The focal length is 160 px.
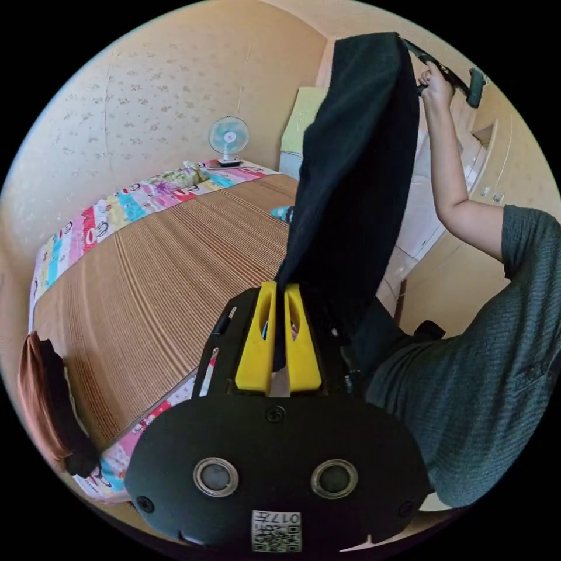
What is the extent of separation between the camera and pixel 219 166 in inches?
50.79

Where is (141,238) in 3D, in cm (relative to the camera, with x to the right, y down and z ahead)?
(-68.6, -23.5, 60.3)

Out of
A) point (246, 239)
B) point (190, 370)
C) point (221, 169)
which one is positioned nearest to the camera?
point (190, 370)

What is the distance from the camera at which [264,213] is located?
0.875 meters

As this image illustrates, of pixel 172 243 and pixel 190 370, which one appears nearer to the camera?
pixel 190 370

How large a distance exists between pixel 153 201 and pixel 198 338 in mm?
1032

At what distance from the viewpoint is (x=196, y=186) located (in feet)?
3.275

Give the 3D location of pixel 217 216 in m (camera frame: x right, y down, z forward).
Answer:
(-0.344, -0.375, 0.797)

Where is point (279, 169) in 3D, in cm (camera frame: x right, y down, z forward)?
(-4.2, -178.4, 213.2)

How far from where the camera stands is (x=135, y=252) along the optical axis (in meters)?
0.551

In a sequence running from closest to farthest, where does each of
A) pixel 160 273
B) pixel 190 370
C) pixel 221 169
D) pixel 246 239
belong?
pixel 190 370
pixel 160 273
pixel 246 239
pixel 221 169

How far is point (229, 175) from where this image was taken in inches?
46.18

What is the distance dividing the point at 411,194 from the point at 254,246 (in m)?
2.424

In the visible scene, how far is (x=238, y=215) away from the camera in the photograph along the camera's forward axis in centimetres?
82.8

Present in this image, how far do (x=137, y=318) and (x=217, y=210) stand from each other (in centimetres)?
69.5

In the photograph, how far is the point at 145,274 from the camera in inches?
19.79

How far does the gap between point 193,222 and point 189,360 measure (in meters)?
0.675

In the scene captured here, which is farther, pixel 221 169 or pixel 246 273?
pixel 221 169

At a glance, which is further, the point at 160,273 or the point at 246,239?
the point at 246,239

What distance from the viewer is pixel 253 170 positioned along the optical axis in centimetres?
129.7

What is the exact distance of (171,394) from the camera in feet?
1.053

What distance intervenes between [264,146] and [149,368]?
2.521m

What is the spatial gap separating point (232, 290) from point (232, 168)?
4.588 feet
